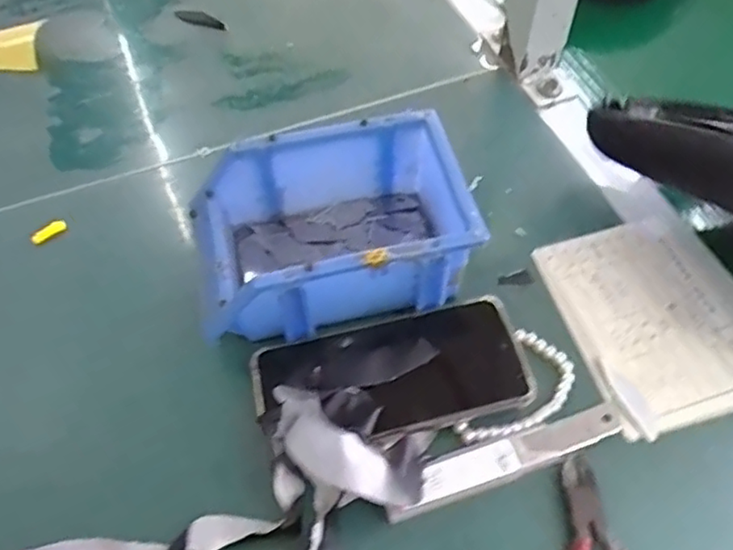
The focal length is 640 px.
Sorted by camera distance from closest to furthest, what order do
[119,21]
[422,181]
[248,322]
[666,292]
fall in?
[248,322], [666,292], [422,181], [119,21]

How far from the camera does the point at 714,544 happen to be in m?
0.38

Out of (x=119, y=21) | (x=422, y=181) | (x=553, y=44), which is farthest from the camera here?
(x=119, y=21)

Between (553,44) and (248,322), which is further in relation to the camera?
(553,44)

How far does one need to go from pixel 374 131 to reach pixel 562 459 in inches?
9.55

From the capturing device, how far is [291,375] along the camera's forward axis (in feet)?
1.29

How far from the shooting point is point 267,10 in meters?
0.68

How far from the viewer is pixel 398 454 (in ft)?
1.17

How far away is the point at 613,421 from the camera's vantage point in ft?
1.28

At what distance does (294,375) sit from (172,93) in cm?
33.7

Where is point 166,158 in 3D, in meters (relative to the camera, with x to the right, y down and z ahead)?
(-0.166, -0.097, 0.538)

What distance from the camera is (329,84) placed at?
23.41 inches

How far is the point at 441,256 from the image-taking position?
382mm

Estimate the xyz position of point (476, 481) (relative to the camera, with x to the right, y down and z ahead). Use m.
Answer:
(0.063, 0.118, 0.365)

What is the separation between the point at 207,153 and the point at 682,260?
380 millimetres

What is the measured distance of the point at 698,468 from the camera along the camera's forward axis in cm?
38.5

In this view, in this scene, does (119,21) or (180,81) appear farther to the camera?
(119,21)

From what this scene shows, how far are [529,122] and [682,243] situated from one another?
0.556 ft

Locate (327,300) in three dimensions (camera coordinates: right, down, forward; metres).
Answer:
(-0.024, 0.016, 0.399)

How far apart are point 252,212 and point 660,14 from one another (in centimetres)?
53.8

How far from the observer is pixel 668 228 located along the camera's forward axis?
477 millimetres

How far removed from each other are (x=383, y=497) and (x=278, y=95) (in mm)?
376
